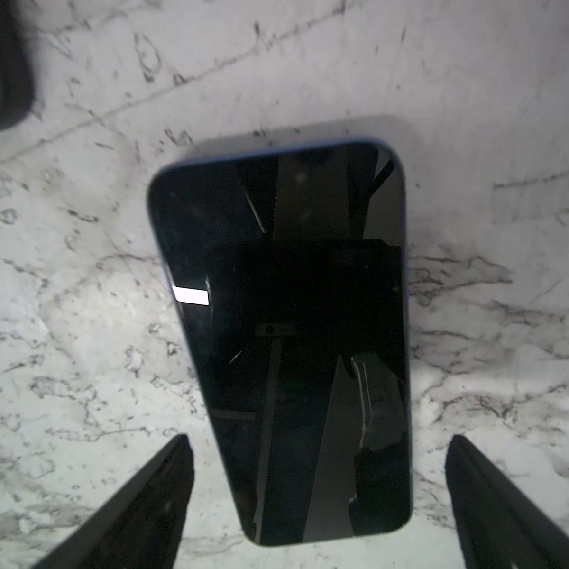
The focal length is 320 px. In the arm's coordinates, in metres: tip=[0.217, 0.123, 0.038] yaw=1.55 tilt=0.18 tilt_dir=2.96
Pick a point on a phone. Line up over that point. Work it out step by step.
Phone: pixel (257, 273)
Where the gripper would land: (317, 415)
Gap right in the picture ≈ -0.017 m
Gap up in the picture ≈ 0.049 m
Picture right, in the arm's axes = (cos(yaw), sin(yaw)) = (cos(1.55), sin(1.55)) = (0.021, 1.000)
Picture up, in the arm's axes = (-sin(yaw), cos(yaw)) = (-1.000, 0.021)
Move = gap right × picture right + gap up × picture up = -0.017 × (0.021, 1.000) + 0.049 × (-1.000, 0.021) = (-0.049, -0.016) m
Target = tip + move = (0.217, 0.123) + (-0.049, -0.016) = (0.168, 0.107) m
Distance to move = √((-0.049)² + (-0.016)²) = 0.052 m
Lined up to begin with (within 0.02 m)? 0.052 ≥ 0.02, so no
